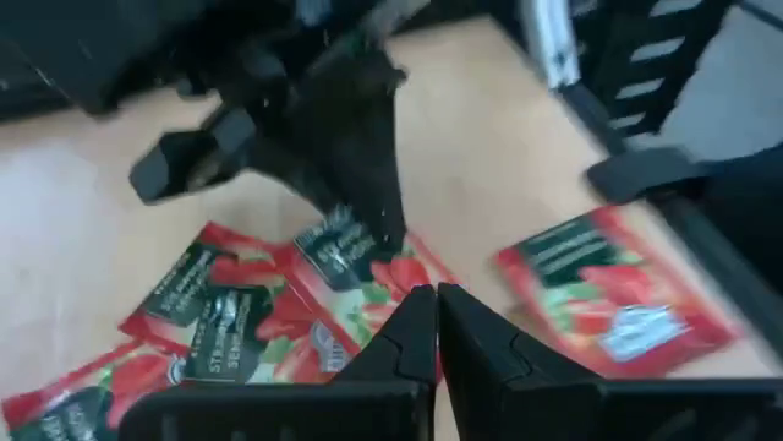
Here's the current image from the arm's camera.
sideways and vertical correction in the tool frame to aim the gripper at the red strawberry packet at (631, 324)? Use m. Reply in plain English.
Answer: The in-plane displacement from the gripper axis to the red strawberry packet at (631, 324) amounts to 0.085 meters right and 0.036 meters down.
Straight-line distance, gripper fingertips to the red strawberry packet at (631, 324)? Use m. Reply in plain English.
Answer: The red strawberry packet at (631, 324) lies roughly 0.099 meters from the fingertips.
